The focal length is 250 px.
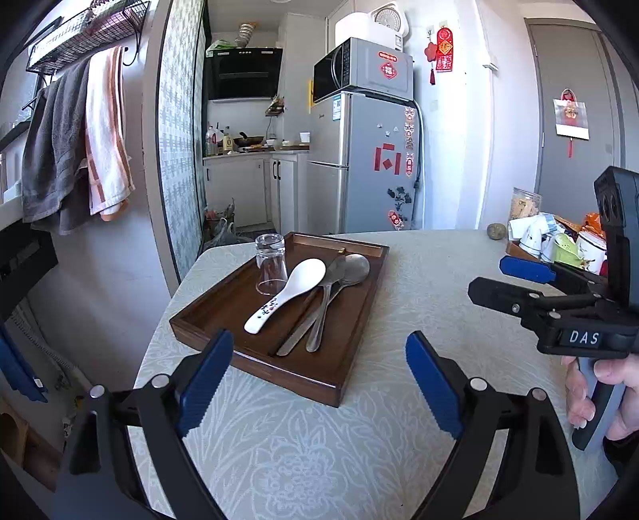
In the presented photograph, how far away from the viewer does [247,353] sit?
0.598ft

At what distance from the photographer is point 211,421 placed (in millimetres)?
148

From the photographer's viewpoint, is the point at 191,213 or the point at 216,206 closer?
the point at 191,213

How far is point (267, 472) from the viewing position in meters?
0.117

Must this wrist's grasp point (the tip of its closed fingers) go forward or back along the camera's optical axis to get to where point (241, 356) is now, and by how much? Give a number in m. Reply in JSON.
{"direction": "forward", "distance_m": 0.051}

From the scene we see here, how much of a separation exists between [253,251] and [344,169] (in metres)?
0.624

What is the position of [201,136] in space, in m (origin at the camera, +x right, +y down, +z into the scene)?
(-1.037, -1.143, 1.795)

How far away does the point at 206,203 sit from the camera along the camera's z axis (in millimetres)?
1948

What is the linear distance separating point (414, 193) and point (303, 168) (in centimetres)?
59.6

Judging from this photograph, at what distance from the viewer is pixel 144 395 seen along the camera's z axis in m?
0.057

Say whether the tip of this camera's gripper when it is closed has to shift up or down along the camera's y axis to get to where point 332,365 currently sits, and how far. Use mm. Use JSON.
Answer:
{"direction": "down", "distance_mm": 52}

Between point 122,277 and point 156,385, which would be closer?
point 156,385

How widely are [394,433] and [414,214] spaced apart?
3.635ft

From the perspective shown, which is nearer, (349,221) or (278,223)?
(349,221)

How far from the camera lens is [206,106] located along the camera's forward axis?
6.232 feet

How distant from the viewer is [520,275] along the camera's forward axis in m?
0.173

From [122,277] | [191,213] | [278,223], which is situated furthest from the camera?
[278,223]

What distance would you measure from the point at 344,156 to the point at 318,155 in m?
0.249

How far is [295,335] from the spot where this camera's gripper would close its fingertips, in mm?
104

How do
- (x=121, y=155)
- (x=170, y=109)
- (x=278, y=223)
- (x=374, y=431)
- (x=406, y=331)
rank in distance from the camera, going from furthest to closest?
(x=278, y=223) → (x=170, y=109) → (x=121, y=155) → (x=406, y=331) → (x=374, y=431)

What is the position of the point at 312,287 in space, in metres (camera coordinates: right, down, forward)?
(-0.006, 0.026, 0.288)

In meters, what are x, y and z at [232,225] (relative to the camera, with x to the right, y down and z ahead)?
(-0.621, -0.292, 1.708)

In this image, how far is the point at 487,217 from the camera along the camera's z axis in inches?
37.59

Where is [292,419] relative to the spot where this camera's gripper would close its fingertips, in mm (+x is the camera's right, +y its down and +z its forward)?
(-18, 81, 28)

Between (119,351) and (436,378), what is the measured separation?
997mm

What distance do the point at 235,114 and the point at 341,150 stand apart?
1.863 meters

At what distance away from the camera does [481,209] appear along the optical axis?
927 millimetres
